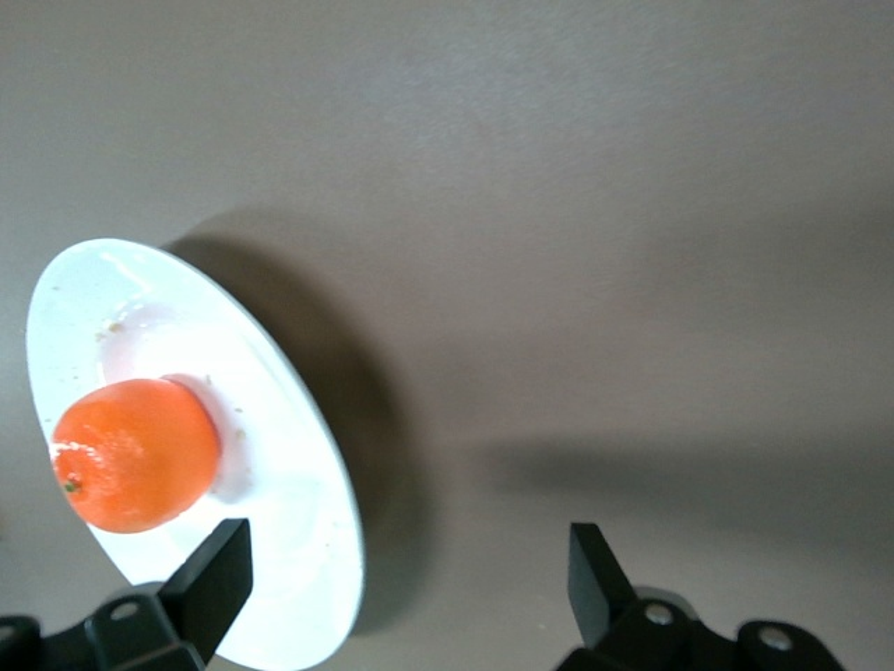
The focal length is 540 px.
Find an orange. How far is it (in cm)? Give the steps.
Pixel: (134, 446)
Edge pixels: (103, 388), (169, 519)
Size in pixels = sqrt((169 - 103)^2 + (519 - 388)^2) = 147 px
Real size: about 6.8 cm
Depth = focal length * real size / size in pixels = 540 * 6.8 / 147 = 25.0 cm
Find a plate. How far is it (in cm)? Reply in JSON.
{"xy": [119, 311], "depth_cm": 25.5}
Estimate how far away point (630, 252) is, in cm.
15.8
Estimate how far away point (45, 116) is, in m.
0.271
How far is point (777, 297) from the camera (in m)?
0.144
